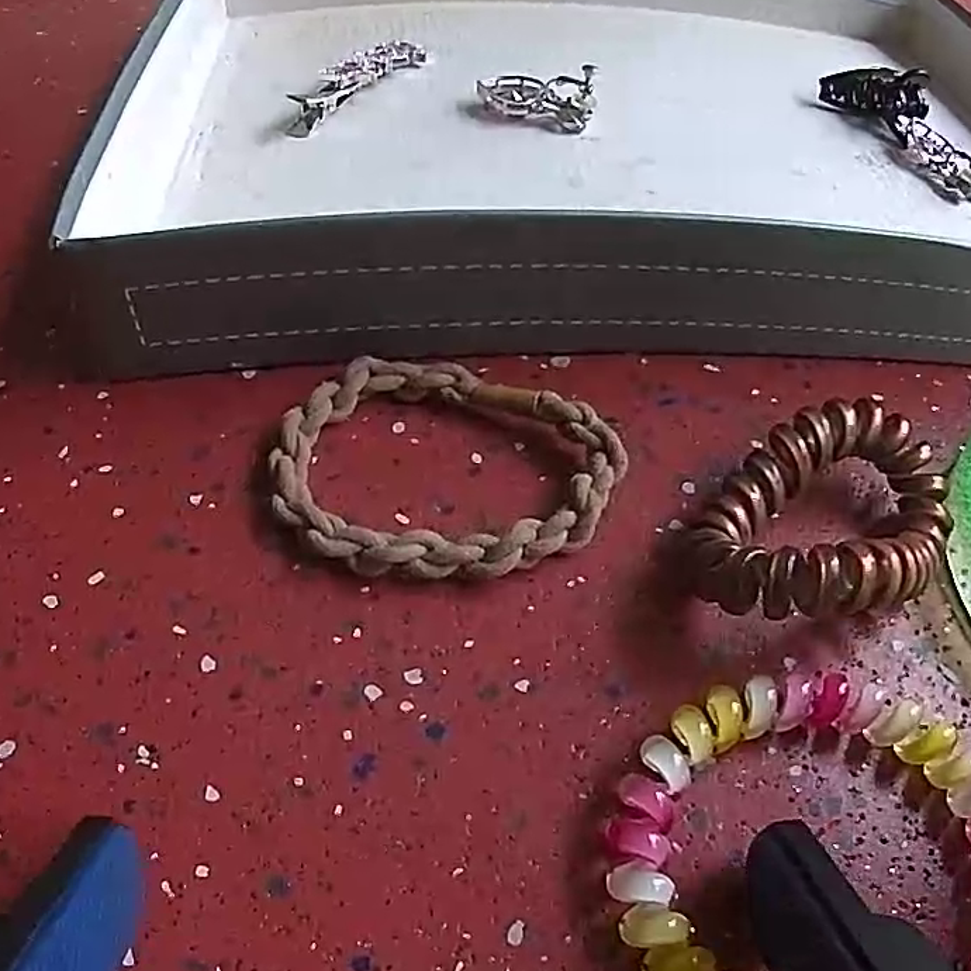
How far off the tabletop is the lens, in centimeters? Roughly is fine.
12 centimetres.

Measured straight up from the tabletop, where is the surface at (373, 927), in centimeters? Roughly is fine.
0 centimetres.

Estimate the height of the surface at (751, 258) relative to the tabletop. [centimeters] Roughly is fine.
3 centimetres.

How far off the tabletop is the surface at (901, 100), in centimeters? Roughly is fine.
2 centimetres.

